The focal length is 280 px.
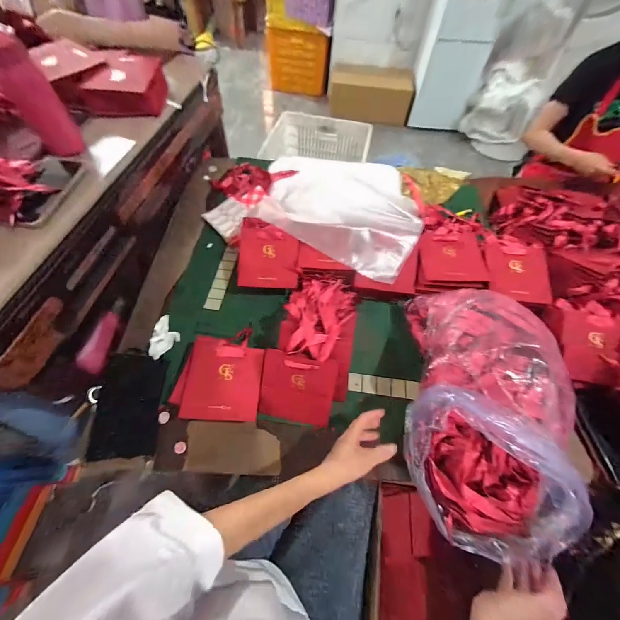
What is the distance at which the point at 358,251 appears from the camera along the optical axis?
0.656 meters

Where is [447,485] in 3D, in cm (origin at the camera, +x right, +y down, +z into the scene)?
(22.1, 28.2, 44.6)

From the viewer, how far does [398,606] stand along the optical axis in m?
0.680

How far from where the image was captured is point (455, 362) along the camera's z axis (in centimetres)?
46.9

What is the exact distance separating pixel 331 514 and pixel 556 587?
0.345 meters

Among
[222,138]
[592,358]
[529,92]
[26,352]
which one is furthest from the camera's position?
[529,92]

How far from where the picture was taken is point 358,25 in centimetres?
186.6

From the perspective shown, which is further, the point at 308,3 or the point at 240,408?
the point at 308,3

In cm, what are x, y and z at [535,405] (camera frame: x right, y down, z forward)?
(33.9, 14.4, 41.7)

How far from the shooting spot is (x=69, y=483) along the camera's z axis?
0.851m

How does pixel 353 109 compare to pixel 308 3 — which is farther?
pixel 353 109

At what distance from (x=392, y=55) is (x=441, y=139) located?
0.656 metres

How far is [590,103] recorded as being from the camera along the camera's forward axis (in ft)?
3.006

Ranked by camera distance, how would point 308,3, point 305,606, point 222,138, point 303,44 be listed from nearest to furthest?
point 305,606 < point 222,138 < point 308,3 < point 303,44

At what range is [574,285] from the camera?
2.150 feet

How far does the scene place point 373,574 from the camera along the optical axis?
50.5cm

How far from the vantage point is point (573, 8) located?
1.563 m

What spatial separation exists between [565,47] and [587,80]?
1.120m

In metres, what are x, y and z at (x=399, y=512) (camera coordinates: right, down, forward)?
(0.235, 0.531, 0.730)

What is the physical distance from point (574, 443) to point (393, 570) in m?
0.519

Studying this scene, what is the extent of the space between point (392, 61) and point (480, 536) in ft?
8.564

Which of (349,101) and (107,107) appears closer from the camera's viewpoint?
(107,107)

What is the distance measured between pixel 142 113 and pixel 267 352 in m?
0.596
